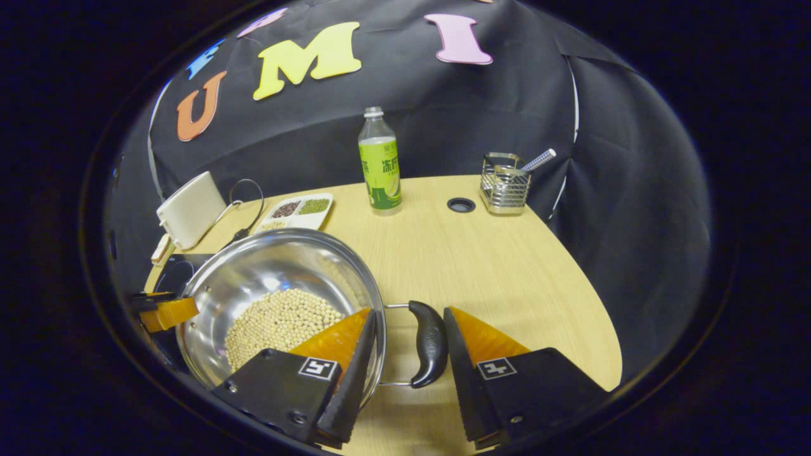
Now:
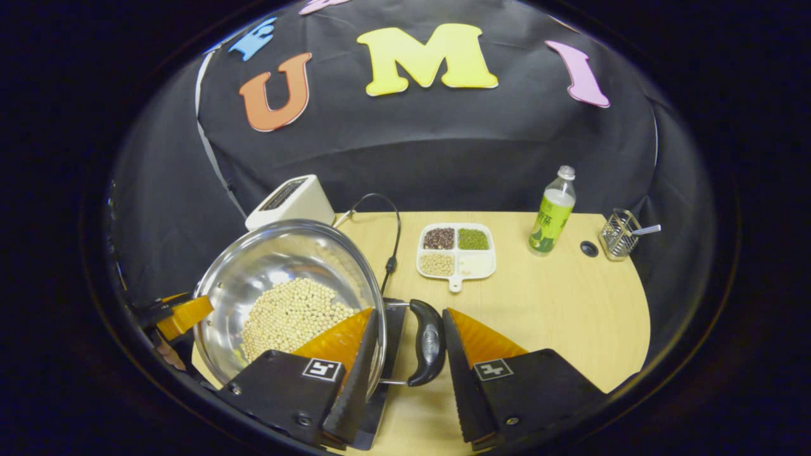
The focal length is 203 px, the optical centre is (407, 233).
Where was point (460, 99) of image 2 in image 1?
[327, 87]
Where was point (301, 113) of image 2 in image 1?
[209, 123]
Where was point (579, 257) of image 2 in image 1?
[446, 214]
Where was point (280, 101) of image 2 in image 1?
[198, 114]
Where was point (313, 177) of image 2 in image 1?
[205, 174]
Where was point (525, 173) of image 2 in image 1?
hidden
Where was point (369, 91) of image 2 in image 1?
[255, 97]
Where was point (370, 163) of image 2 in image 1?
[255, 157]
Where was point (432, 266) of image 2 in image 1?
hidden
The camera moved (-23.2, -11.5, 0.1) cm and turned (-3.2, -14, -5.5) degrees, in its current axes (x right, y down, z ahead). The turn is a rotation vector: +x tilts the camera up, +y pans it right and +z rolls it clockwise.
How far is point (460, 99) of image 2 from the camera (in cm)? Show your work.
Same point in image 1: (327, 87)
Lens distortion: too large to triangulate
Depth: about 41.3 cm
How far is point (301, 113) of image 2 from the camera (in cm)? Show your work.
Same point in image 1: (209, 123)
Lens distortion: too large to triangulate
Depth: about 44.7 cm
